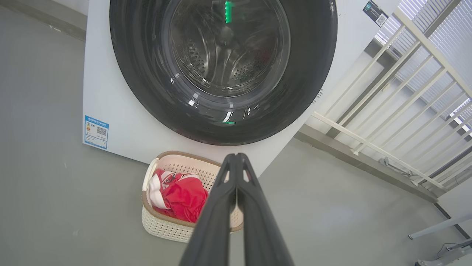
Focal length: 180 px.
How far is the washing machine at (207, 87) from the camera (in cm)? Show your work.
True size ≈ 68.5 cm
Opposite edges: (83, 87), (334, 87)
Size in pixels = 334 - 83 = 251 px
Distance from the camera = focal length · true size / size in pixels = 180 · 68.5 / 251 = 49.1 cm
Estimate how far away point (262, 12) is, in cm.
40.4
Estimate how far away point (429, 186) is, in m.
2.324
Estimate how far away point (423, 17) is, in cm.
126.9
